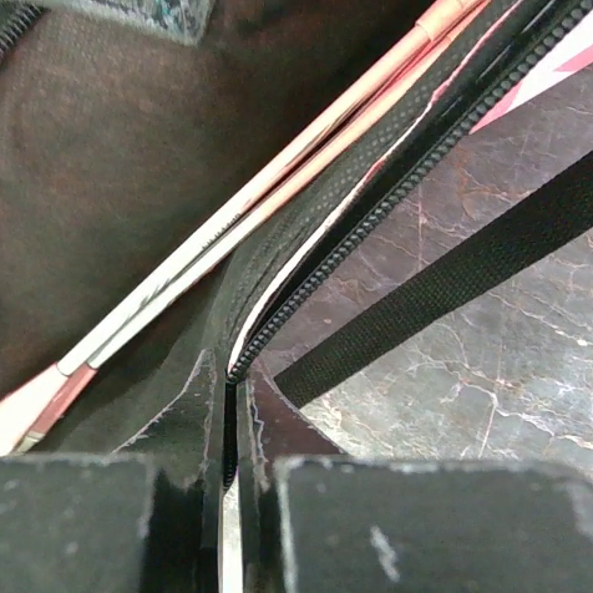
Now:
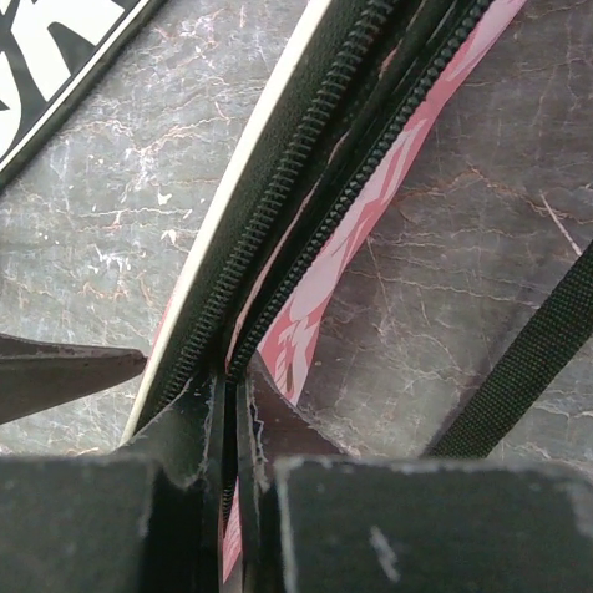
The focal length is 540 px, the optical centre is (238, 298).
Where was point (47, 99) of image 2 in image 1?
out of view
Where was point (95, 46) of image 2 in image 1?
out of view
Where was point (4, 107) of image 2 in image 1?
out of view
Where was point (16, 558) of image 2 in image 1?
on the gripper
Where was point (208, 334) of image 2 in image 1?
moved
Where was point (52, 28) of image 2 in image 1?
out of view
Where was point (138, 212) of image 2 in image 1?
hidden
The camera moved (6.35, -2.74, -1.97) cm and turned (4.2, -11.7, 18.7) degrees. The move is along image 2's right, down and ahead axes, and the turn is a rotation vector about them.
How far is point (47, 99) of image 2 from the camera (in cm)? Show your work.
Match in image 1: out of view, so can't triangulate
Depth ≈ 37.4 cm
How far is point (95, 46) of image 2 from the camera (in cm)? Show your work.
Match in image 1: out of view, so can't triangulate
Depth ≈ 34.9 cm
